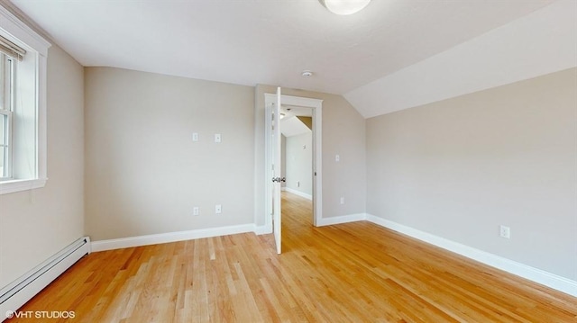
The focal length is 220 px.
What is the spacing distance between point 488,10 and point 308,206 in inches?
177

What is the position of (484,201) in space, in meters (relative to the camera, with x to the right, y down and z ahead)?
(2.24, 0.46, 2.55)

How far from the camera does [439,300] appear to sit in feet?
6.01

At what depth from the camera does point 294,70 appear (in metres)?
2.91

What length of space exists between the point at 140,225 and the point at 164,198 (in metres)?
0.44

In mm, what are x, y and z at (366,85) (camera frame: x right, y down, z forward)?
(1219, -1184, 3494)

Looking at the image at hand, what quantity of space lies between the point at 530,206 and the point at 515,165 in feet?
1.35

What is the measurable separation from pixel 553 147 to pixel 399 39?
67.7 inches

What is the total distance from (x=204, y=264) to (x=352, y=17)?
2.79 metres

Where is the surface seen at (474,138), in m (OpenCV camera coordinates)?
(2.19, -0.28, 2.63)

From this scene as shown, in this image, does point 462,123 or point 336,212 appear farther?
point 336,212

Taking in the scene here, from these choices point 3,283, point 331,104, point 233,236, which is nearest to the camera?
point 3,283

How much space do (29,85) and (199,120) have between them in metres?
1.62

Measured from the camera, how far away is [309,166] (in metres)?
6.46

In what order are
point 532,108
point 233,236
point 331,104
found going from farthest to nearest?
1. point 331,104
2. point 233,236
3. point 532,108

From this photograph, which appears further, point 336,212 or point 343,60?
point 336,212

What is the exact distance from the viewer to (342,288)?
202 cm

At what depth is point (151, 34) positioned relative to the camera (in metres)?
2.07

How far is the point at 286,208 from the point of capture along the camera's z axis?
5289mm

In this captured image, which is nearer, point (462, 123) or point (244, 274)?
point (244, 274)

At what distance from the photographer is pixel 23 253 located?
181 cm

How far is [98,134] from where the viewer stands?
9.18 feet

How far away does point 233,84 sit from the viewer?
3.42 metres
